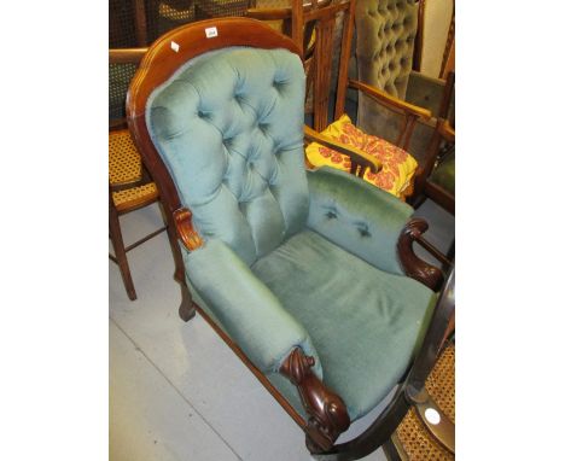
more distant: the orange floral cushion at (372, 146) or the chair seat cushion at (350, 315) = the orange floral cushion
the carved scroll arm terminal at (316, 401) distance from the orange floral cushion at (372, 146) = 1.07 m
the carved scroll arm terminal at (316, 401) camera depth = 1.11 m
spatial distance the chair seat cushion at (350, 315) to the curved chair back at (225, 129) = 0.55 m
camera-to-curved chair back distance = 1.26 m
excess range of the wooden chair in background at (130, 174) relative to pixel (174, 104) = 0.54 m
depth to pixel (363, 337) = 1.28 m
